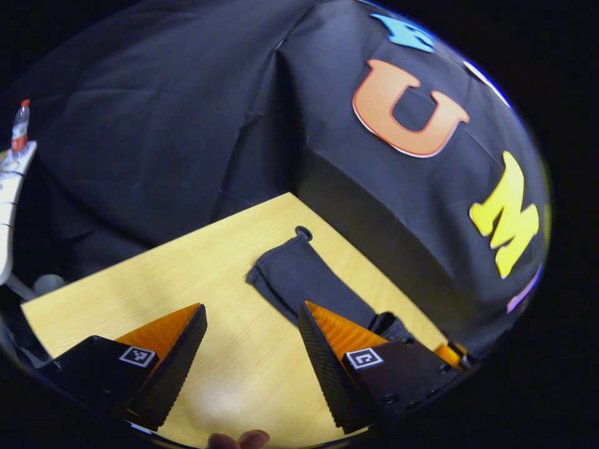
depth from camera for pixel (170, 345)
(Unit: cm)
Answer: 7 centimeters.
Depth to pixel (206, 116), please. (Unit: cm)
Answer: 44 centimeters.
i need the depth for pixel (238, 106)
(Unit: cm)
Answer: 46 centimeters.
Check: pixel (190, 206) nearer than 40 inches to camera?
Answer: Yes.
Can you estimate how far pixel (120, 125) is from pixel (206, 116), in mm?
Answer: 251 millimeters.
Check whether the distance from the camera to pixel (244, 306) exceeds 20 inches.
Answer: No.
